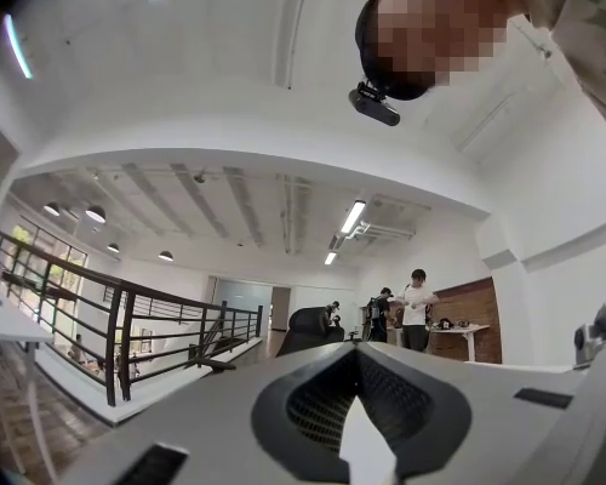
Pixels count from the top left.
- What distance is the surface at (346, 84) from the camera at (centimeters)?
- About 163.6 cm from the camera.
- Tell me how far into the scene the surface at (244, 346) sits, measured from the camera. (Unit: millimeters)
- Its depth is about 3585 mm.
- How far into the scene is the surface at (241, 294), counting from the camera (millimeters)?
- Around 5776 mm.
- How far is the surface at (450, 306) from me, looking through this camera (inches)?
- Looks like 81.3 in.
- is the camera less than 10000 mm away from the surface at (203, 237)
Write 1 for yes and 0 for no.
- 1
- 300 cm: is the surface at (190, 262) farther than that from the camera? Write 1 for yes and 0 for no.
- 1
